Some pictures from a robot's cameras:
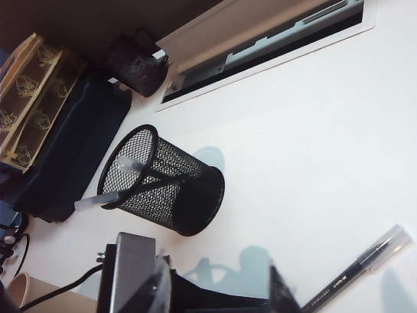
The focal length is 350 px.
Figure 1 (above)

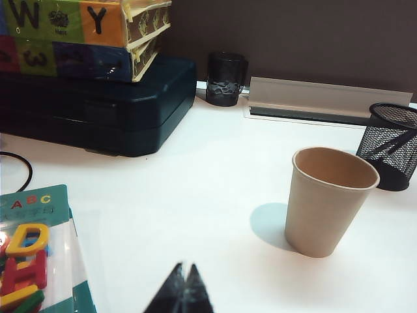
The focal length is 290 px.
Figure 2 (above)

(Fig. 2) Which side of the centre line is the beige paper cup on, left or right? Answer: Right.
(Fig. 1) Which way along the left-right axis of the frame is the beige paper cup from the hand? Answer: Left.
